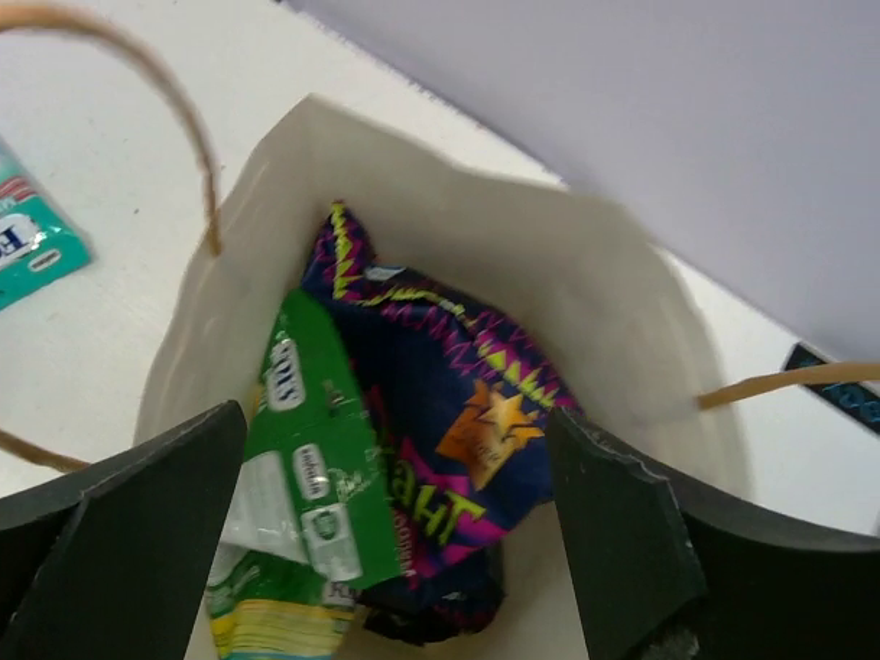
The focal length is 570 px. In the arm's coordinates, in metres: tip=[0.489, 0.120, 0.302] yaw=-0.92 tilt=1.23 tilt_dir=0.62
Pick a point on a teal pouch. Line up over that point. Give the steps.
Teal pouch: at (18, 246)
Spot straight below the gripper: (387, 464)
Offset right in the image ≈ -0.283 m
Offset up in the image ≈ 0.185 m
Image right, in the arm's axes = (cos(yaw), sin(yaw)) = (cos(-0.92), sin(-0.92)) = (0.606, -0.796)
Image up, in the arm's axes = (-sin(yaw), cos(yaw)) = (0.796, 0.606)
Move = offset right · image right + offset up · image up = -0.283 · (0.606, -0.796) + 0.185 · (0.796, 0.606) = (-0.024, 0.337) m
New position = tip + move = (0.489, 0.120) + (-0.024, 0.337) = (0.465, 0.457) m
Distance to move = √((-0.024)² + 0.337²) = 0.338 m
Already lined up (within 0.02 m)? 0.338 ≥ 0.02, so no
